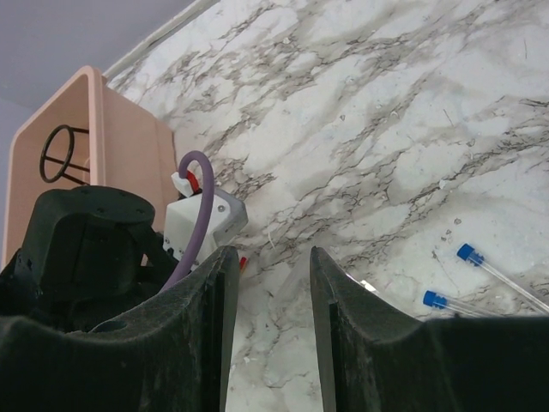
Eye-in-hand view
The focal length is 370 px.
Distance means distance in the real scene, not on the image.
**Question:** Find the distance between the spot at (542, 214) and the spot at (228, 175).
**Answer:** 34.4 cm

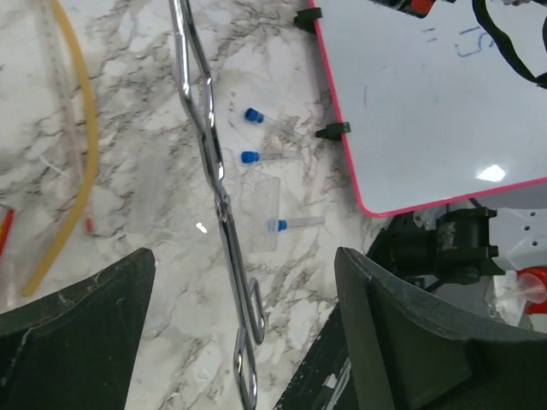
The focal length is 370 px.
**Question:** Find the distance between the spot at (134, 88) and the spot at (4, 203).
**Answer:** 14.1 cm

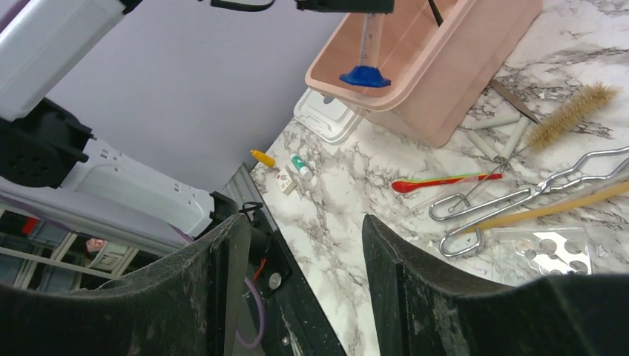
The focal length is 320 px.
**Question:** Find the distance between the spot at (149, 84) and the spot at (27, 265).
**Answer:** 219.3 cm

